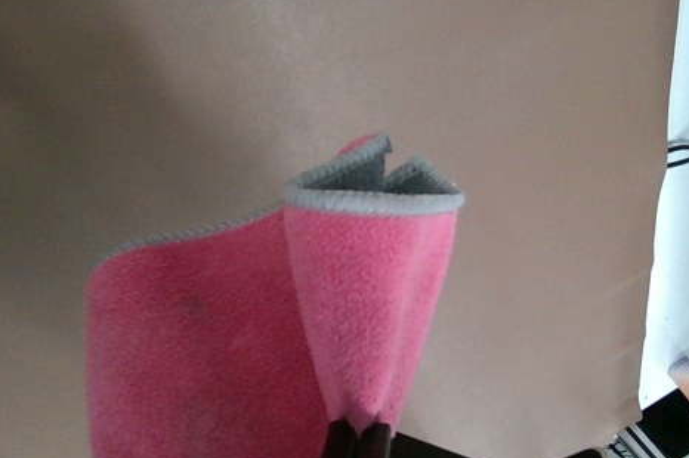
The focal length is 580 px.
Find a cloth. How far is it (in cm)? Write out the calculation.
Location: (253, 331)
Endpoints: (91, 425), (448, 258)
Size in pixels = sqrt((448 - 91)^2 + (425 - 258)^2) = 394 px
Real size ≈ 12.8 cm
Distance from the camera = focal length * real size / size in pixels = 580 * 12.8 / 394 = 18.8 cm
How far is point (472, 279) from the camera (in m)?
0.652
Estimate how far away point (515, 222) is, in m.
0.625
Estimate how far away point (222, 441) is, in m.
0.181
